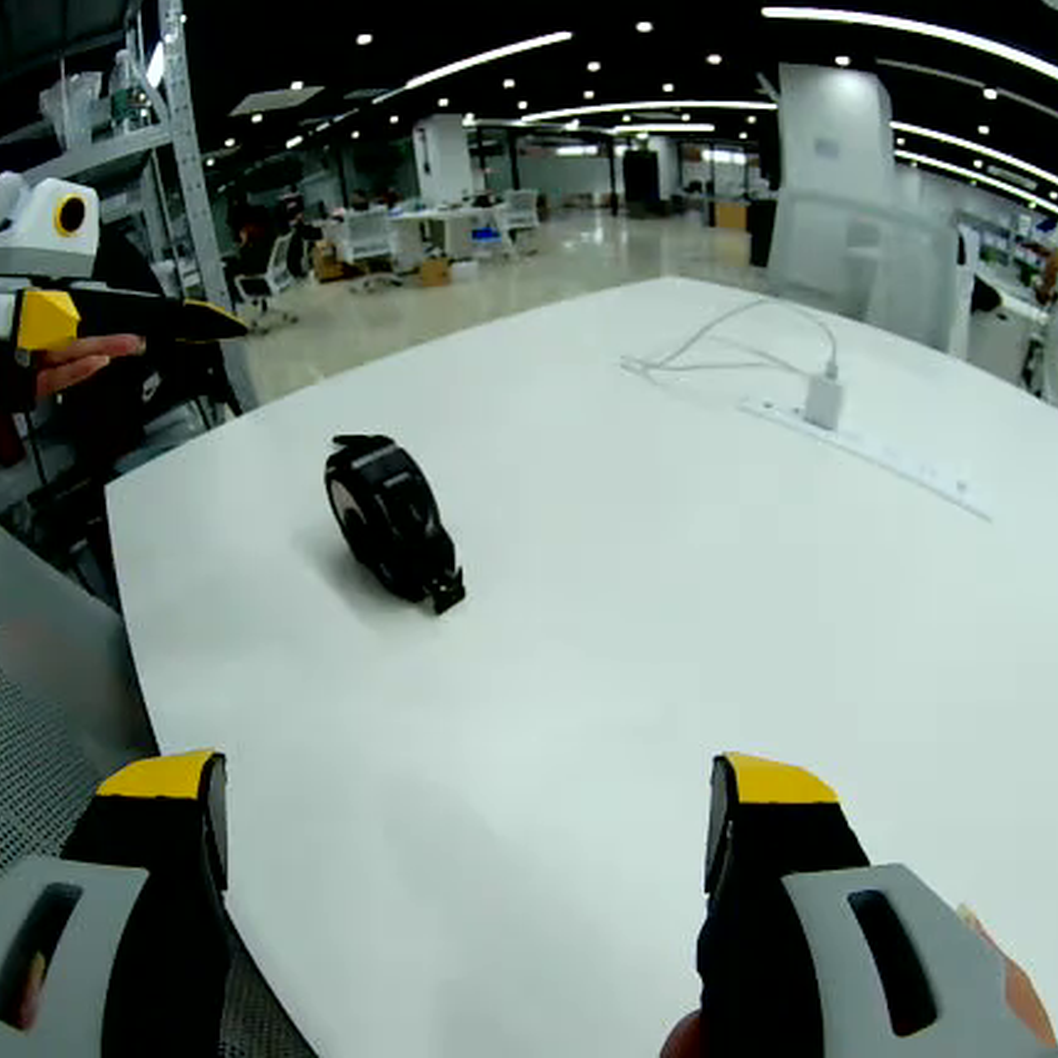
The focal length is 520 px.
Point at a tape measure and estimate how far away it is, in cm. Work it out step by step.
Pixel: (391, 520)
Opposite edges: (356, 436), (423, 601)
Span in pixels = sqrt((423 - 356)^2 + (601 - 436)^2) = 178 px
True span ≈ 10.7 cm
Depth = focal length * true span / span in pixels = 520 * 10.7 / 178 = 31.3 cm
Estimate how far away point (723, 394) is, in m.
0.51
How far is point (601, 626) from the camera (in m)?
0.28
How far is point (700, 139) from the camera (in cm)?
422.7
